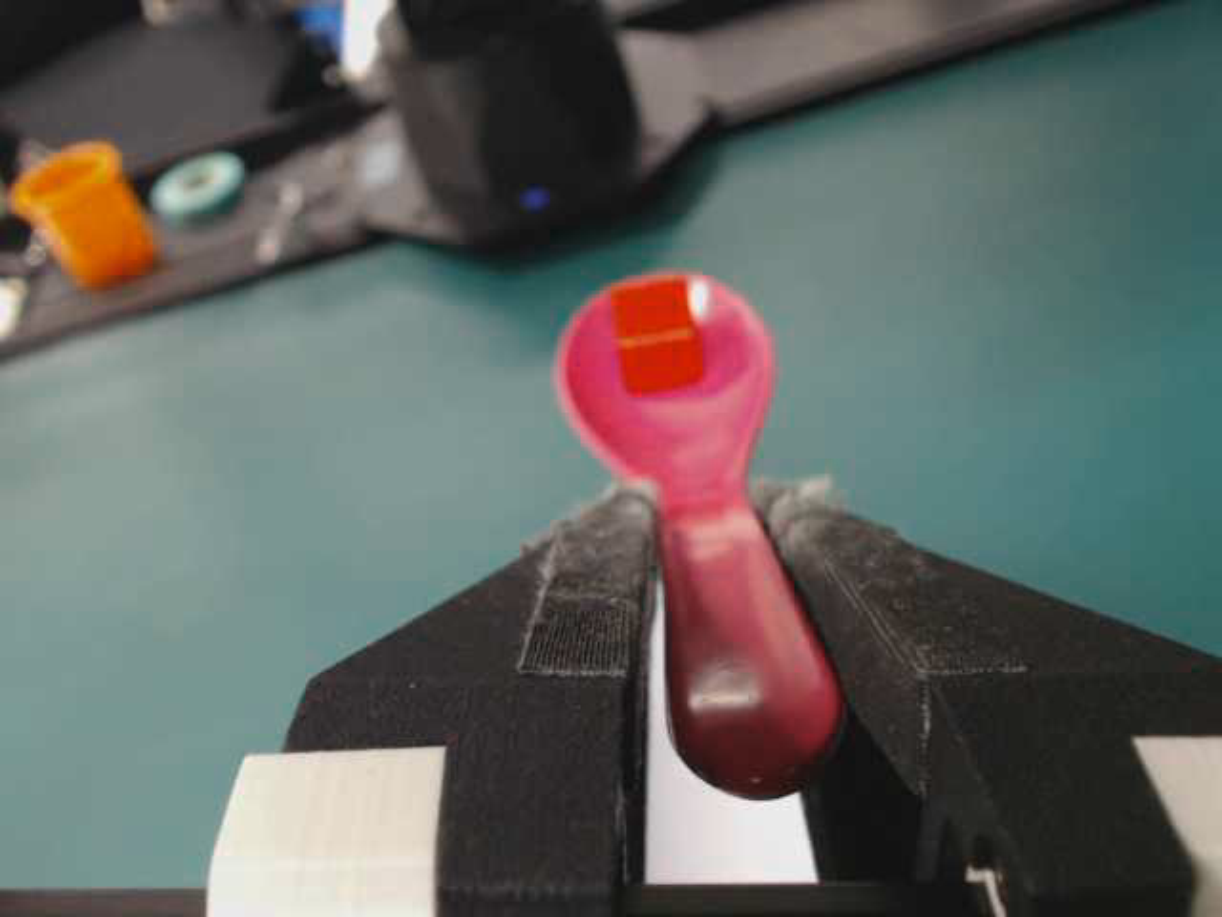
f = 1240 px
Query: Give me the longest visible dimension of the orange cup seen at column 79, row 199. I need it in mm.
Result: around 76 millimetres
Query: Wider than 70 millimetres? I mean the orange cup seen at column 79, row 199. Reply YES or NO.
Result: NO
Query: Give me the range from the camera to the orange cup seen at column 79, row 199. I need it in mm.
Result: around 673 millimetres
